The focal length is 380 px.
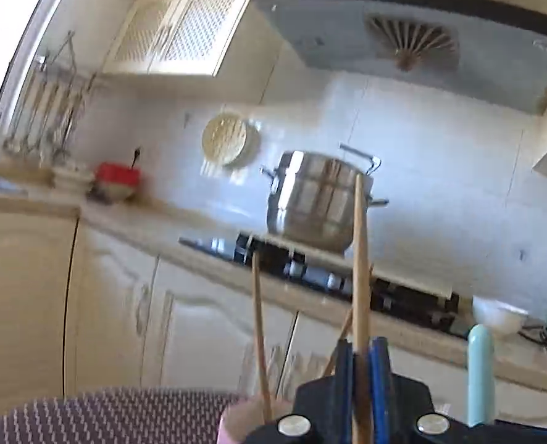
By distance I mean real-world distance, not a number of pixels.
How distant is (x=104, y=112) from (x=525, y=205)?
1.853m

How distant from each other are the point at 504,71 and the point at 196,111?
4.238ft

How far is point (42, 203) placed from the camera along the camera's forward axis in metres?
0.999

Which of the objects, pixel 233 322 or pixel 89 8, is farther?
pixel 89 8

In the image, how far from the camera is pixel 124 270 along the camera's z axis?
1008 millimetres

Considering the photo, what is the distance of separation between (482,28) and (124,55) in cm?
146.2

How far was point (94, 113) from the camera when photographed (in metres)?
1.650

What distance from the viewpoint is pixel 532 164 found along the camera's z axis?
1.037 m

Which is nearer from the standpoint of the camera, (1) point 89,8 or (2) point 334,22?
(2) point 334,22

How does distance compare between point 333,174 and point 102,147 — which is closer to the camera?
point 333,174

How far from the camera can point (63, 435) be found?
268 millimetres

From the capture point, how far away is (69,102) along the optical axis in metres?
1.508

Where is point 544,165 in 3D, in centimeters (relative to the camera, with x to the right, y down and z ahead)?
(82.2, -19.7, 95.1)

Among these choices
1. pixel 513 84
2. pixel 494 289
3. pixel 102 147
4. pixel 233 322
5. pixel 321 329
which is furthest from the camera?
pixel 102 147

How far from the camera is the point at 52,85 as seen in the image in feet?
4.580

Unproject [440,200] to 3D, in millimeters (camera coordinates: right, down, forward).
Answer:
(550, -78, 1176)

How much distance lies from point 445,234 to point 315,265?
506 millimetres

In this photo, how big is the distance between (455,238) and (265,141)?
2.685 feet

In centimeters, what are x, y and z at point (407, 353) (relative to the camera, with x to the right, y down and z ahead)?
(24.6, 24.6, 64.8)

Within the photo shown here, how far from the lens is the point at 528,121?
1.052m

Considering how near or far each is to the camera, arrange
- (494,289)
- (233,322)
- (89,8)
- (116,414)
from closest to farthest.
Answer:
(116,414) → (233,322) → (494,289) → (89,8)

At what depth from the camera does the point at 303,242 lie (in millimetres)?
1007

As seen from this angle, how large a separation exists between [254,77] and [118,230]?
0.811m
